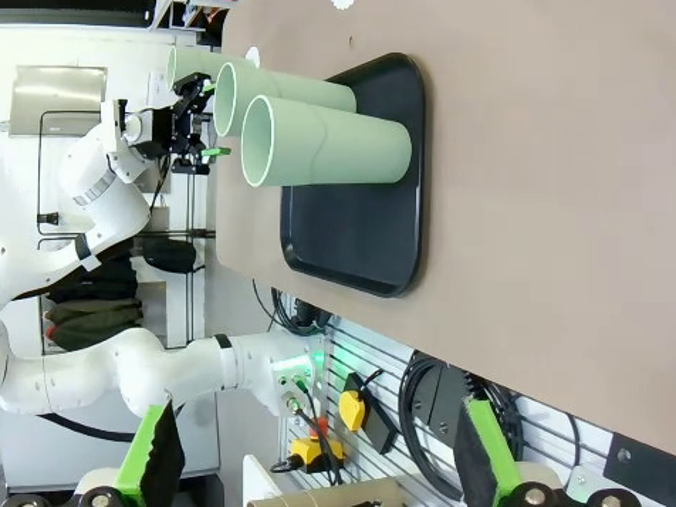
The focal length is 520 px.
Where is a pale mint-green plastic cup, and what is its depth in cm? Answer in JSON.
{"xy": [297, 144], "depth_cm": 44.8}
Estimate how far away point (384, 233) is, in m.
0.568
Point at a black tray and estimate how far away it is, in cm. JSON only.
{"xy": [348, 235], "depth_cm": 63.8}
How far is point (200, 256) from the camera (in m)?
4.447
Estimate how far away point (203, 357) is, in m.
0.977
